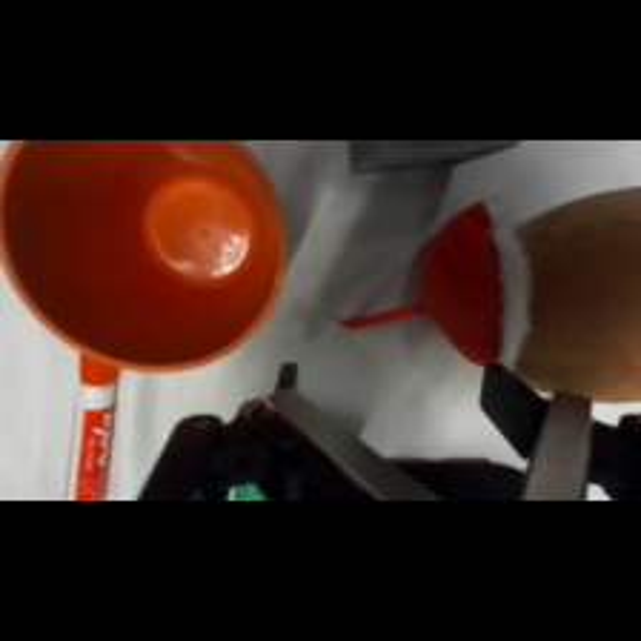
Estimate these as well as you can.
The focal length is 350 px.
orange cup position in the image = 135,244
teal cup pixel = Teal cup not visible
red pen pixel = 95,419
